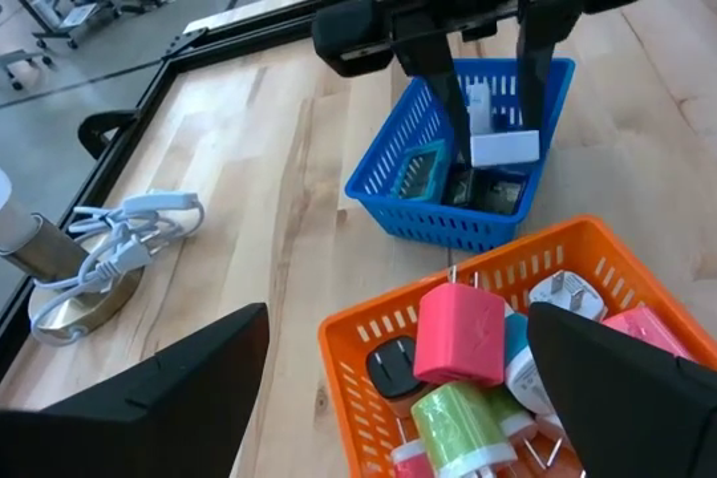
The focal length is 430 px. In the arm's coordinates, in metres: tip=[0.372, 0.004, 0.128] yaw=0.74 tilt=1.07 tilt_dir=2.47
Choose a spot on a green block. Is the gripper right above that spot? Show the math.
Green block: at (457, 425)
Where the gripper would land: (445, 417)
Gap right in the image ≈ 0.004 m
Gap up in the image ≈ -0.003 m
Image right, in the arm's axes = (cos(yaw), sin(yaw)) = (cos(0.74), sin(0.74)) = (0.738, 0.674)
Image up, in the arm's axes = (-sin(yaw), cos(yaw)) = (-0.674, 0.738)
Move = gap right * image right + gap up * image up = 0.004 * (0.738, 0.674) + (-0.003) * (-0.674, 0.738) = (0.005, 0.000) m
Goal = tip + move = (0.372, 0.004) + (0.005, 0.000) = (0.377, 0.004) m
Distance to move = sqrt(0.005^2 + 0.000^2) = 0.005 m
Lined up (within 0.02 m)? 0.005 < 0.02, so yes
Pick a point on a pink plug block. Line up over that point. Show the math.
Pink plug block: at (457, 331)
Where the gripper would land: (445, 417)
Gap right in the image ≈ 0.010 m
Gap up in the image ≈ 0.032 m
Image right, in the arm's axes = (cos(yaw), sin(yaw)) = (cos(0.74), sin(0.74)) = (0.738, 0.674)
Image up, in the arm's axes = (-sin(yaw), cos(yaw)) = (-0.674, 0.738)
Move = gap right * image right + gap up * image up = 0.010 * (0.738, 0.674) + 0.032 * (-0.674, 0.738) = (-0.014, 0.030) m
Goal = tip + move = (0.372, 0.004) + (-0.014, 0.030) = (0.358, 0.034) m
Distance to move = sqrt((-0.014)^2 + 0.030^2) = 0.033 m
Lined up already (within 0.02 m)? 0.033 >= 0.02, so no
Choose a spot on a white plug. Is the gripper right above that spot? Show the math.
White plug: at (564, 295)
Where the gripper would land: (445, 417)
Gap right in the image ≈ 0.062 m
Gap up in the image ≈ 0.059 m
Image right, in the arm's axes = (cos(yaw), sin(yaw)) = (cos(0.74), sin(0.74)) = (0.738, 0.674)
Image up, in the arm's axes = (-sin(yaw), cos(yaw)) = (-0.674, 0.738)
Move = gap right * image right + gap up * image up = 0.062 * (0.738, 0.674) + 0.059 * (-0.674, 0.738) = (0.006, 0.085) m
Goal = tip + move = (0.372, 0.004) + (0.006, 0.085) = (0.378, 0.089) m
Distance to move = sqrt(0.006^2 + 0.085^2) = 0.085 m
Lined up (within 0.02 m)? 0.085 >= 0.02, so no
